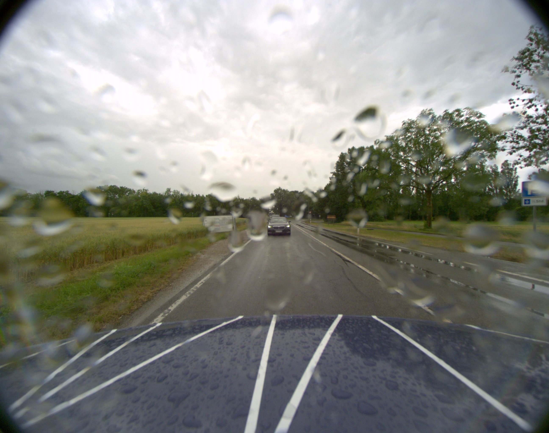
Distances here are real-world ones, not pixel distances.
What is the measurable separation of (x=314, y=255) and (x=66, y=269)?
870cm

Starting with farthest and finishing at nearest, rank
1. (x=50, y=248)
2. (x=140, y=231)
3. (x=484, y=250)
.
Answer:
1. (x=140, y=231)
2. (x=484, y=250)
3. (x=50, y=248)

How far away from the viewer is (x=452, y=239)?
530 inches

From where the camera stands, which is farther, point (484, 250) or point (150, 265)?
point (484, 250)

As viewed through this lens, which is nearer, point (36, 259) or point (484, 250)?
point (36, 259)

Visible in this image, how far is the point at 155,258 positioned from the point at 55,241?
4.38 m

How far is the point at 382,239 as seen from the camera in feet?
45.2

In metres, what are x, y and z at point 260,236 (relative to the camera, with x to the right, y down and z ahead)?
(-1.24, 1.46, 15.87)

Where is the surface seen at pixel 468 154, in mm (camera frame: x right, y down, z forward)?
(17777, -5949, 17743)

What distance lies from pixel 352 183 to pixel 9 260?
112 feet

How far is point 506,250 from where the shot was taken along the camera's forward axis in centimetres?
953

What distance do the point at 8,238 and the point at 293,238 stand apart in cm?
1528

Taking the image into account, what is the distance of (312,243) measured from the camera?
11.2 m

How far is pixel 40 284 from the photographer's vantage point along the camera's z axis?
18.4 feet

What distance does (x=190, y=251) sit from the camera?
9.16 meters

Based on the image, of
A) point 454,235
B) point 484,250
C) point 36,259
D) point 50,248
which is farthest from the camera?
point 454,235

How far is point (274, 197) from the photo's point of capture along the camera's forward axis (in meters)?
72.8

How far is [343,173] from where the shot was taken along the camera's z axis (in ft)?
120

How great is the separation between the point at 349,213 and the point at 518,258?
121 feet

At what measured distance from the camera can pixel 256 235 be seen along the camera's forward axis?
16482mm

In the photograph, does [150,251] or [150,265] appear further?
[150,251]

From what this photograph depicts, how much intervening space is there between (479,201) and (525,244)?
173ft

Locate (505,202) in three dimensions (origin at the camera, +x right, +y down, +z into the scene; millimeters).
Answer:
(9058, -655, 7587)
